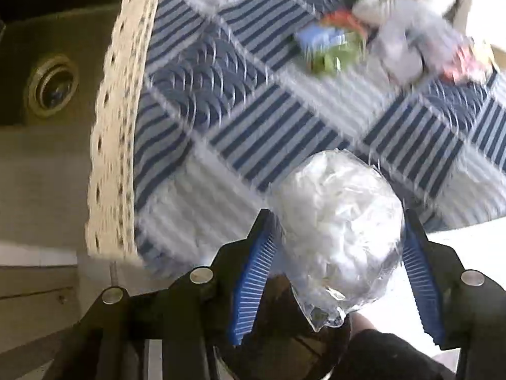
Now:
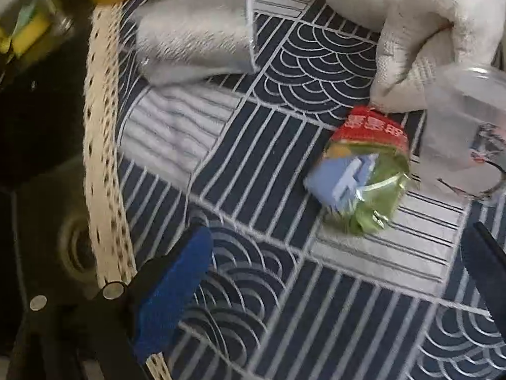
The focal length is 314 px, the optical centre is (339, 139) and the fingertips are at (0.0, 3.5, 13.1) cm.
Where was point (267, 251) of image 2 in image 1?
[251, 68]
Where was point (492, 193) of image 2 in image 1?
[413, 86]
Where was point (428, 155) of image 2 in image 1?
[376, 50]
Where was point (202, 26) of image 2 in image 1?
out of view
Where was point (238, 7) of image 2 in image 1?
out of view
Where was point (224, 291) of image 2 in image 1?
[210, 81]
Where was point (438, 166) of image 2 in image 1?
[382, 52]
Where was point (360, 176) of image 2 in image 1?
[332, 39]
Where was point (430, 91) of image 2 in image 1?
[391, 14]
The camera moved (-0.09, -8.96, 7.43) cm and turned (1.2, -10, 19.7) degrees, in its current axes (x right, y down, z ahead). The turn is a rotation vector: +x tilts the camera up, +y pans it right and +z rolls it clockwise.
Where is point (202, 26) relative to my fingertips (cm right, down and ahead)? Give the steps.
Same point in image 1: out of view, so can't triangulate
Depth by eye ≈ 15.7 cm
Right of the camera ≈ -7.8 cm
Down from the camera ≈ -6.4 cm
From the fingertips = (right, down, depth) - fingertips = (-7.8, -6.4, 15.7) - (0.0, 3.5, 13.1) = (-7.8, -9.9, 2.6) cm
If I closed now, would that point be between the fingertips? no
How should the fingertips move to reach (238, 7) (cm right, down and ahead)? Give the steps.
Same point in image 1: out of view, so can't triangulate
Depth by eye ≈ 15.8 cm
Right of the camera ≈ -5.7 cm
Down from the camera ≈ -7.4 cm
From the fingertips = (right, down, depth) - fingertips = (-5.7, -7.4, 15.8) - (0.0, 3.5, 13.1) = (-5.7, -10.9, 2.7) cm
If I closed now, would that point be between the fingertips? no
